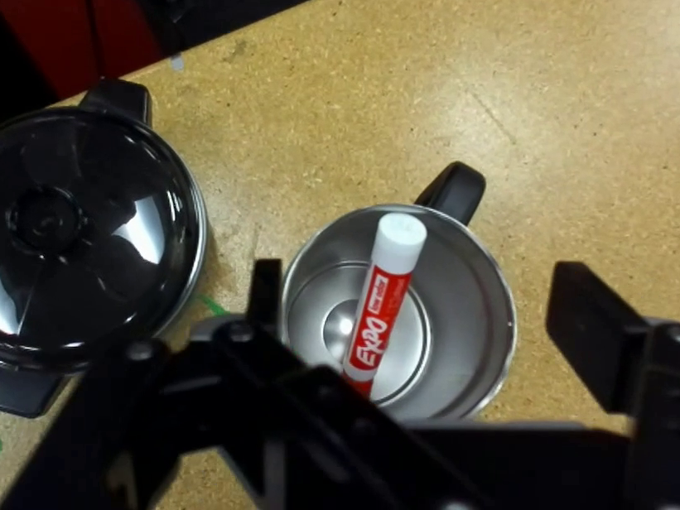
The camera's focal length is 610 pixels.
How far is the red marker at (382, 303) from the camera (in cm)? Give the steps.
Physical size ~ 1.6 cm
Edge pixels: (361, 296), (399, 309)
Size in pixels = sqrt((399 - 361)**2 + (309 - 296)**2) = 40 px
Distance = focal length * physical size / size in pixels = 610 * 1.6 / 40 = 24.4 cm
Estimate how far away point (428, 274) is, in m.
0.286
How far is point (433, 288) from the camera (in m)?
0.291
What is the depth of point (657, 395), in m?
0.094
